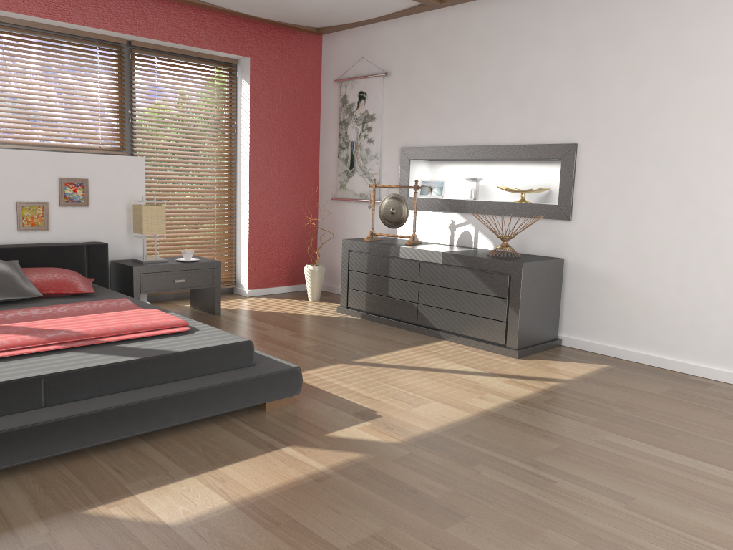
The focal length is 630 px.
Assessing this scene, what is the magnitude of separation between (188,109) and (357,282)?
2.10m

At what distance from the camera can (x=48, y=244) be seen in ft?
14.2

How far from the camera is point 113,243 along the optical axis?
4784 mm

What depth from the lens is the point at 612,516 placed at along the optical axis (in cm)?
209

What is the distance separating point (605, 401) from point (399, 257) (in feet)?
6.38

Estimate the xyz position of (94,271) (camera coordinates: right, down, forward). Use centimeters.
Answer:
(-194, -2, 453)

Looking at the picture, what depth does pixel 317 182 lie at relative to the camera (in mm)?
6179

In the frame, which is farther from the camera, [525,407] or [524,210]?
[524,210]

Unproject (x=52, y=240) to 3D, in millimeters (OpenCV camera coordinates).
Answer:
(-2217, -245, 4484)

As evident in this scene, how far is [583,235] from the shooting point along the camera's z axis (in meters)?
4.23

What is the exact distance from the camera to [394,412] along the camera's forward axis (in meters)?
2.97

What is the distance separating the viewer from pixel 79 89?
4.74m

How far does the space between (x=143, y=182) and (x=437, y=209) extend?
230cm

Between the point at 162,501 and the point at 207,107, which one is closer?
the point at 162,501

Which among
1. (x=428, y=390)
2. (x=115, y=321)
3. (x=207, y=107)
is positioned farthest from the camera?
(x=207, y=107)

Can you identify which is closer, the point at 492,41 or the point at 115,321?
the point at 115,321

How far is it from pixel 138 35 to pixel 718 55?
3952 millimetres

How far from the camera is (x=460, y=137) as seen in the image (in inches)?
193

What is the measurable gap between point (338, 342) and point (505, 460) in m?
1.92

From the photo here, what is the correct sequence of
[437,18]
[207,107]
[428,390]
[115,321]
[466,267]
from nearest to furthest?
[115,321], [428,390], [466,267], [437,18], [207,107]

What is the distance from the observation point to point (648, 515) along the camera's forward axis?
2.11 metres

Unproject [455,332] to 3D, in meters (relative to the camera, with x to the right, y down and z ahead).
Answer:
(0.61, 0.40, 4.36)

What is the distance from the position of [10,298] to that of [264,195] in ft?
8.52
